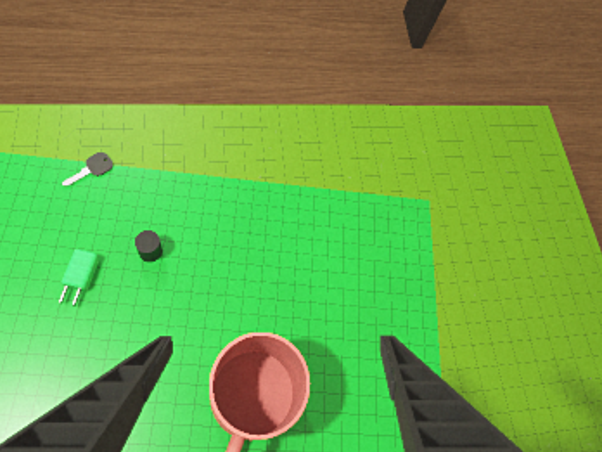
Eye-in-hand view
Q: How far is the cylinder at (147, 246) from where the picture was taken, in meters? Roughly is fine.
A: Approximately 0.53 m
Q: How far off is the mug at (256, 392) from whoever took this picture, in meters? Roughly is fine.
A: Approximately 0.52 m
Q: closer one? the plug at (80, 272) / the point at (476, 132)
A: The plug at (80, 272)
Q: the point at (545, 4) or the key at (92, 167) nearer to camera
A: The key at (92, 167)
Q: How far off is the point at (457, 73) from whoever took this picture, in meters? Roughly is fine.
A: Approximately 1.73 m
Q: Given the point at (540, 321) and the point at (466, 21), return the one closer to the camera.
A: The point at (540, 321)
